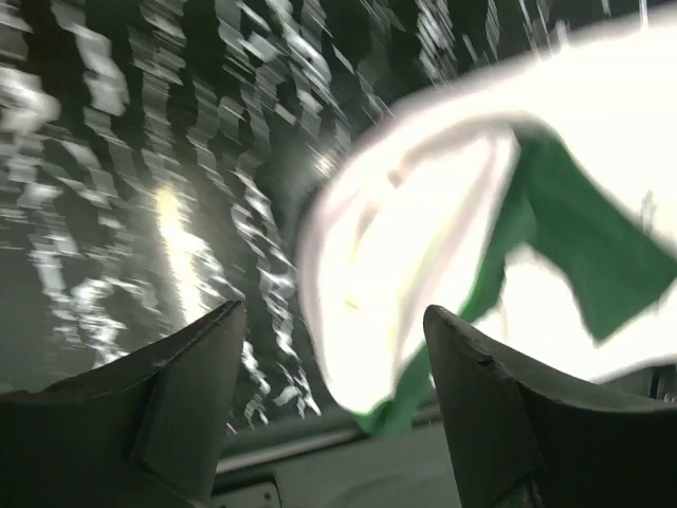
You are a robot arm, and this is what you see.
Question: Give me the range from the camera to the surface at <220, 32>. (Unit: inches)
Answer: About 11.1 in

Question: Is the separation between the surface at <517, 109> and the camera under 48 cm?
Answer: Yes

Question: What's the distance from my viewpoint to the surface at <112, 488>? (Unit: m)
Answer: About 0.069 m

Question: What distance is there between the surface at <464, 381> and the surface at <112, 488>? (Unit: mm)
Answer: About 79 mm

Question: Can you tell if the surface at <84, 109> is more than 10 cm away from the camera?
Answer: Yes

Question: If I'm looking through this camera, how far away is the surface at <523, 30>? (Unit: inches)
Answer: About 12.7 in

